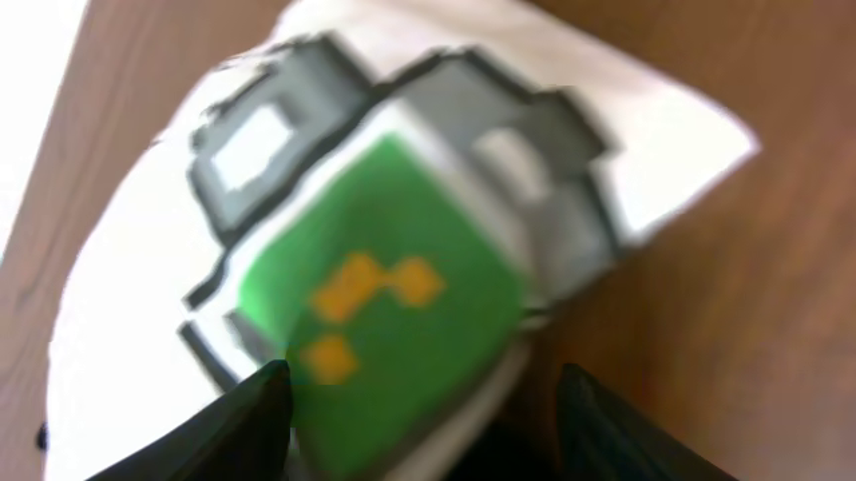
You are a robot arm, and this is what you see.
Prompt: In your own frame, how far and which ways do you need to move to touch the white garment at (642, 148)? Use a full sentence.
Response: The three-part move needed to put the fingertips on the white garment at (642, 148) is 1.8 inches right, 2.0 inches up and 0.8 inches forward.

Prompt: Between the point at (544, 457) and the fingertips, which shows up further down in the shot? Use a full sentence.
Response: The point at (544, 457) is further down in the shot.

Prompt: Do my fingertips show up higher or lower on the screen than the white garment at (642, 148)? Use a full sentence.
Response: In the image, the fingertips appear lower than the white garment at (642, 148).

